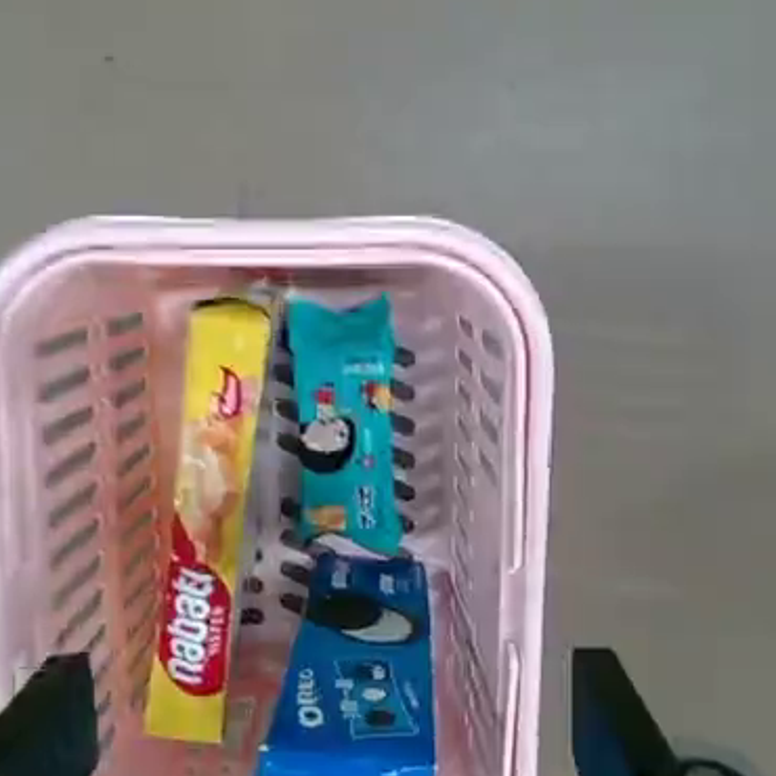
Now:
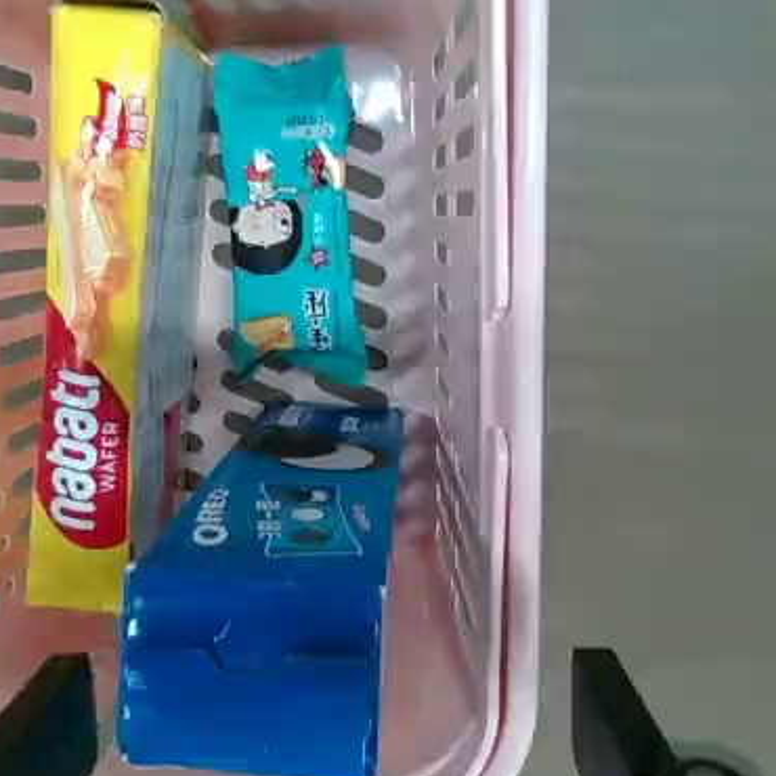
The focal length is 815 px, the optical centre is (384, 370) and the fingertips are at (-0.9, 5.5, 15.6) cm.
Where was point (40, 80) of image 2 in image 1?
[149, 311]
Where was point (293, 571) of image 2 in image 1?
[372, 753]
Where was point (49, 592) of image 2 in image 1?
[165, 727]
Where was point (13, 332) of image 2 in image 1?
[129, 518]
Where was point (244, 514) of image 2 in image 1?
[329, 695]
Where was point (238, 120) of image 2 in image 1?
[307, 353]
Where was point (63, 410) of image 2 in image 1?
[183, 596]
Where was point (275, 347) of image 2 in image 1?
[332, 527]
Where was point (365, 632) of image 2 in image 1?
out of view
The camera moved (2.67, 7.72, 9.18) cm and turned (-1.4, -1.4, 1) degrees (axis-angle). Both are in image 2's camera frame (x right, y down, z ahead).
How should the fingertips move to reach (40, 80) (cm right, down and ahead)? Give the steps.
Same point in image 1: (149, 311)
Lens distortion: small
With the camera's turn undone = (149, 311) rotated by (1.4, 1.4, -1) degrees = (169, 295)
Disparity in y = 295 - 80 = 215 px
Pixels from centre = 295 - 370 = -75 px
Depth = (focal length * move down - pixels from centre * move ahead) / disparity = (815 * 7.72 - (-75) * 9.18) / 215 = (6291.8 - (-688.5)) / 215 = 6980.3 / 215 = 32.5 cm
Right of the camera ~ -13.8 cm
Down from the camera ~ -11.7 cm
Offset = (right, down, depth) - fingertips = (-13.8, -11.7, 32.5) - (-0.9, 5.5, 15.6) = (-12.9, -17.2, 16.9) cm
Between the fingers? no
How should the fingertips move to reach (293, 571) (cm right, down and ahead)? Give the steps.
Same point in image 1: (372, 753)
Lens distortion: small
With the camera's turn undone = (372, 753) rotated by (1.4, 1.4, -1) degrees = (398, 729)
Disparity in y = 729 - 571 = 158 px
Pixels from centre = 729 - 370 = 359 px
Depth = (focal length * move down - pixels from centre * move ahead) / disparity = (815 * 7.72 - 359 * 9.18) / 158 = (6291.8 - 3295.62) / 158 = 2996.18 / 158 = 19.0 cm
Right of the camera = (x - centre x) * depth / focal length = (293 - 384) * 19.0 / 815 = -2.1 cm
Down from the camera = (y - centre y) * depth / focal length = (571 - 370) * 19.0 / 815 = 4.7 cm
Offset = (right, down, depth) - fingertips = (-2.1, 4.7, 19.0) - (-0.9, 5.5, 15.6) = (-1.2, -0.8, 3.4) cm
Between the fingers? no
